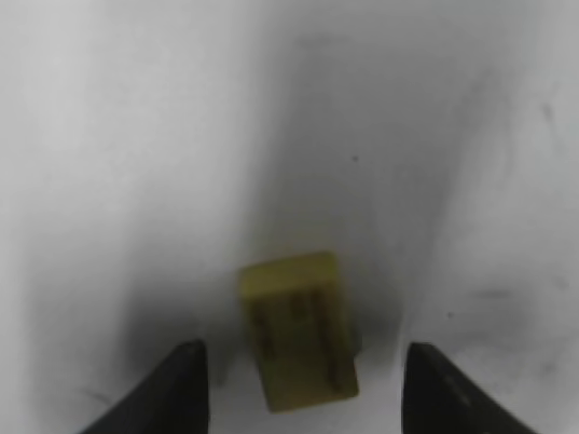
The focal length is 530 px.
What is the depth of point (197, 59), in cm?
10.0
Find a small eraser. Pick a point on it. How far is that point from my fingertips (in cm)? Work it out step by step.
Where the fingertips would meet: at (305, 395), depth ≈ 12.0 cm
Small eraser: at (300, 333), depth ≈ 11.3 cm
Ahead = object depth - fingertip depth = 11.3 - 12.0 = -0.7 cm
Right of the fingertips ≈ -0.1 cm
Down from the fingertips ≈ -1.5 cm
Distance = √(ahead² + right² + down²) = √((-0.7)² + (-0.1)² + (-1.5)²) = 1.7 cm
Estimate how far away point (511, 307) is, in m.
0.129
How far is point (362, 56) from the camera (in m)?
0.101
